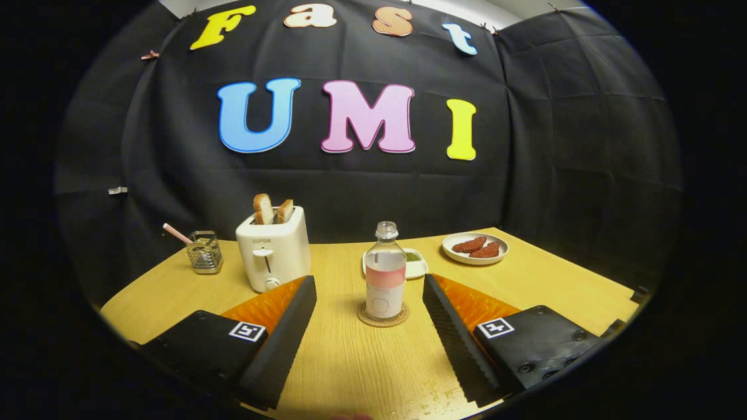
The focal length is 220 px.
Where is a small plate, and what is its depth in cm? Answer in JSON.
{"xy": [459, 238], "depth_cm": 65.1}
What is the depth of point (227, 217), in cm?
63.1
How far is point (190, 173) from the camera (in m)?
0.567
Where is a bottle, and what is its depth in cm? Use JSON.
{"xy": [385, 256], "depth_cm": 28.1}
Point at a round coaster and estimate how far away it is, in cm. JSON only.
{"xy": [379, 322], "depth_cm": 29.5}
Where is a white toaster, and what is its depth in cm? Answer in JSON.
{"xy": [273, 243], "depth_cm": 33.8}
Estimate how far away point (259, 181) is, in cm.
65.7
